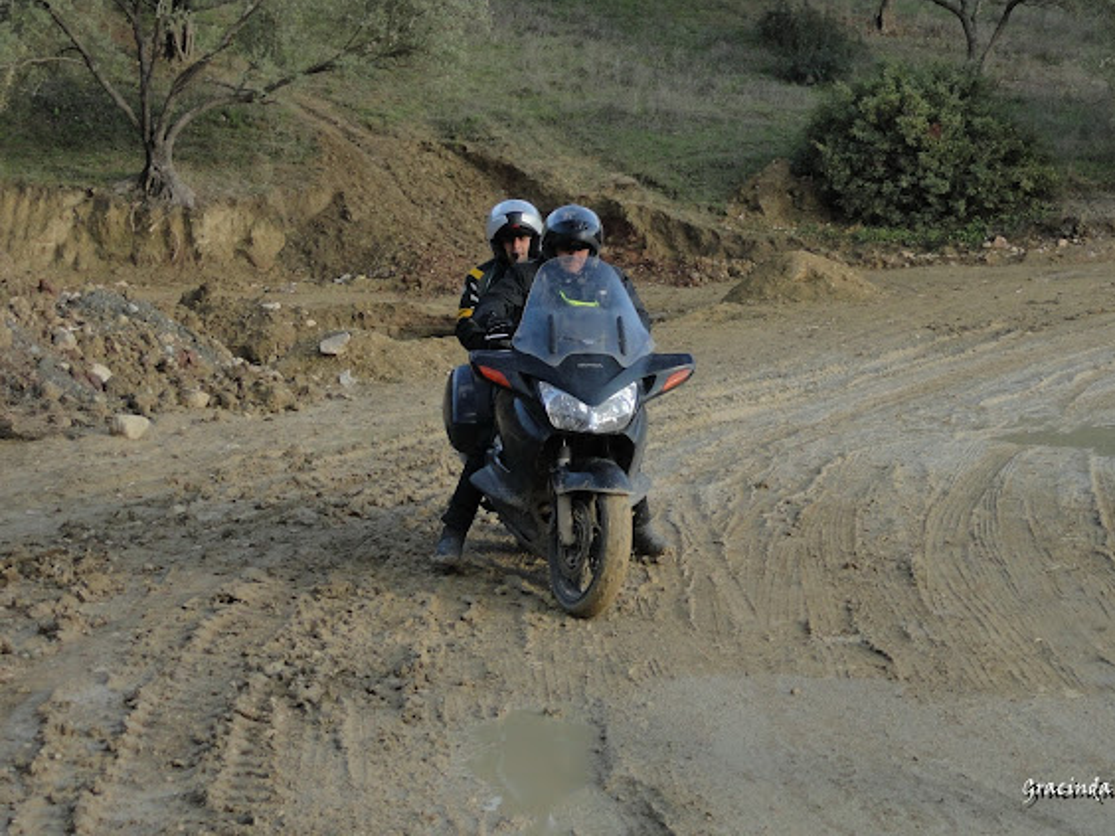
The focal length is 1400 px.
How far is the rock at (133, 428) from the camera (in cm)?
1013.3
